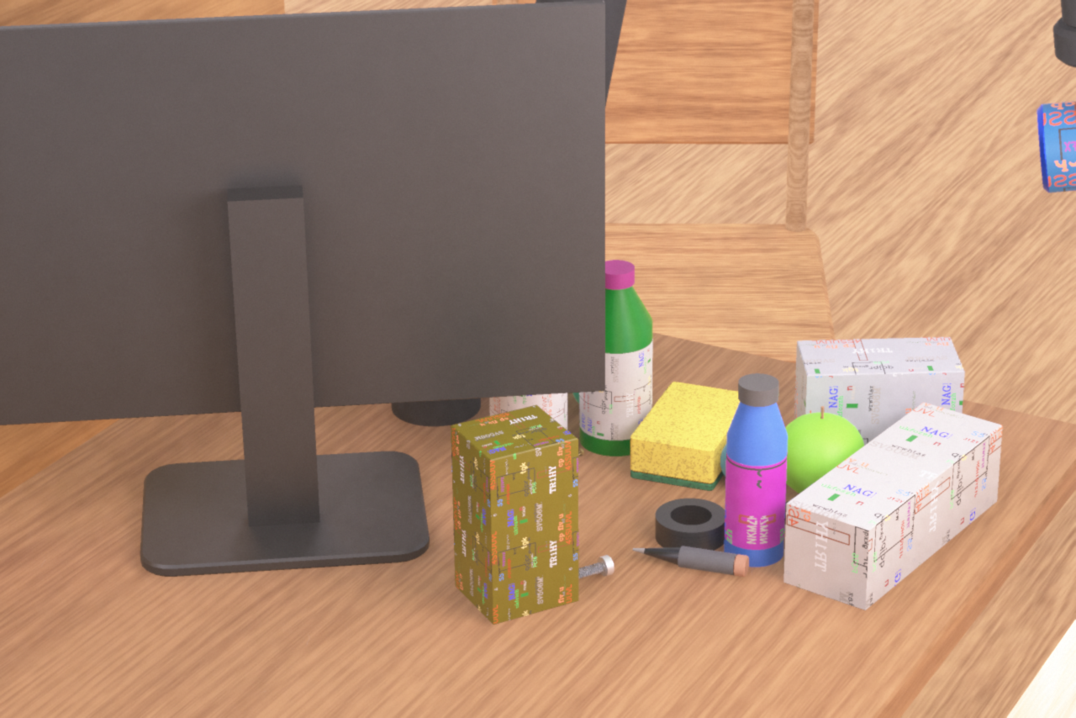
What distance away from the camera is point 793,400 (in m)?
2.258

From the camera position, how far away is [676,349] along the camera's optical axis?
235.3cm

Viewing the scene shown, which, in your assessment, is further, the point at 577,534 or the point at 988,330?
the point at 988,330

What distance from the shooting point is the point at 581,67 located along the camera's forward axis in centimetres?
194.5

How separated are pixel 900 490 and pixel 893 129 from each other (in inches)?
129.55

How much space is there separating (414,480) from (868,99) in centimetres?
337.0

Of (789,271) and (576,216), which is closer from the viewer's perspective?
(576,216)

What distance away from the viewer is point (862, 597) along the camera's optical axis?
1940mm

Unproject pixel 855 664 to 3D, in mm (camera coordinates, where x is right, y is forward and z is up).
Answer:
(224, 1878, -216)

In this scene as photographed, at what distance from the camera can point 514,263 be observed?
2006 mm

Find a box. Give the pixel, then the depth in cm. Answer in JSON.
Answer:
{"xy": [515, 513], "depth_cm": 190.1}

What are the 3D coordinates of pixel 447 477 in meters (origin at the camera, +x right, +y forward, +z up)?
(-0.073, 2.139, -0.095)

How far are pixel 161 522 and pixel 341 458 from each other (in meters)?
0.168

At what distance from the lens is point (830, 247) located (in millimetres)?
4655

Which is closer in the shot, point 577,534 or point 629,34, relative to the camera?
point 577,534

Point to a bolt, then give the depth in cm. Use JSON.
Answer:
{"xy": [598, 567], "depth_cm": 198.6}

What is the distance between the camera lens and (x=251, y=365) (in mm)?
1989

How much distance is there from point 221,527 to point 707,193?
2928 millimetres

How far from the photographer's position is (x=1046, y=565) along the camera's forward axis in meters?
3.644
